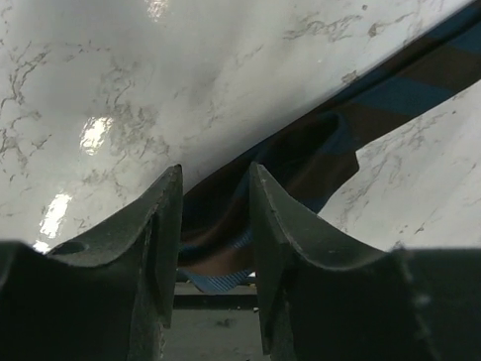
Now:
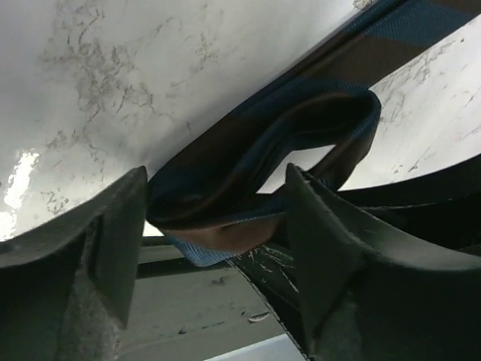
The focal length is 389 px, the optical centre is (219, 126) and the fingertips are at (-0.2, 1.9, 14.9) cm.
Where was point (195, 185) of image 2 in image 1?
[200, 218]
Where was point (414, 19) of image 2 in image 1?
[396, 93]
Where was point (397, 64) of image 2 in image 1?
[385, 130]
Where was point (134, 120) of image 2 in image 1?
[152, 165]
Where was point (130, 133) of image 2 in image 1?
[148, 175]
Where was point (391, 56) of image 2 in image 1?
[378, 122]
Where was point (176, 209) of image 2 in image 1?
[189, 240]
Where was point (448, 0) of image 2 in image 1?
[428, 79]
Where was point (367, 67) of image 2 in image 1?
[356, 131]
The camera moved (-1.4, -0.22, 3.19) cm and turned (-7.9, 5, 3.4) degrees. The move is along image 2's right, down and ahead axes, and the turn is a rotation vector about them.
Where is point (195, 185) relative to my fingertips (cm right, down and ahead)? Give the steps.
Match in image 1: (200, 218)
Lens distortion: small
Without the rotation = (200, 218) rotated by (7.9, -5, -3.4) degrees = (170, 165)
Parallax in x = 170 - 195 = -25 px
Pixels from centre = 170 - 219 = -49 px
Depth = (focal length * move right - pixels from centre * move ahead) / parallax = (389 * (-1.4) - (-49) * 3.19) / (-25) = (-544.6 - (-156.31)) / (-25) = -388.29 / (-25) = 15.5 cm
Right of the camera = (x - centre x) * depth / focal length = (195 - 219) * 15.5 / 389 = -1.0 cm
Down from the camera = (y - centre y) * depth / focal length = (185 - 126) * 15.5 / 389 = 2.4 cm
Offset = (right, down, depth) - fingertips = (-1.0, 2.4, 15.5) - (-0.2, 1.9, 14.9) = (-0.8, 0.5, 0.6) cm
Would the fingertips close on that exact spot? yes
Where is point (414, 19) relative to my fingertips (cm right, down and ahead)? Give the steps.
Match in image 1: (396, 93)
Lens distortion: small
Without the rotation = (396, 93) rotated by (7.9, -5, -3.4) degrees = (356, 31)
Parallax in x = 356 - 414 = -58 px
Pixels from centre = 356 - 219 = 137 px
Depth = (focal length * move right - pixels from centre * move ahead) / parallax = (389 * (-1.4) - 137 * 3.19) / (-58) = (-544.6 - 437.03) / (-58) = -981.63 / (-58) = 16.9 cm
Right of the camera = (x - centre x) * depth / focal length = (414 - 219) * 16.9 / 389 = 8.5 cm
Down from the camera = (y - centre y) * depth / focal length = (19 - 126) * 16.9 / 389 = -4.6 cm
Offset = (right, down, depth) - fingertips = (8.5, -4.6, 16.9) - (-0.2, 1.9, 14.9) = (8.7, -6.5, 2.0) cm
Would the fingertips close on that exact spot? no
